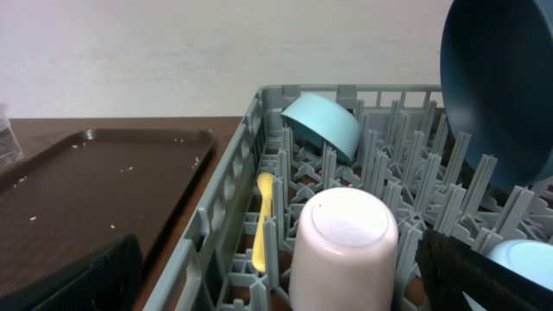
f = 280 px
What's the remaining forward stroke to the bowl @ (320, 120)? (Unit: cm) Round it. Roughly 26 cm.
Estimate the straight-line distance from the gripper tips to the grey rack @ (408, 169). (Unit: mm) Roughly 328 mm.
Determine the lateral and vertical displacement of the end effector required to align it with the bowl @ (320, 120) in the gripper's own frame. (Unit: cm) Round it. 5 cm to the right, then 3 cm down.
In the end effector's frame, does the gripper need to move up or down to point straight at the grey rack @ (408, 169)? Down.
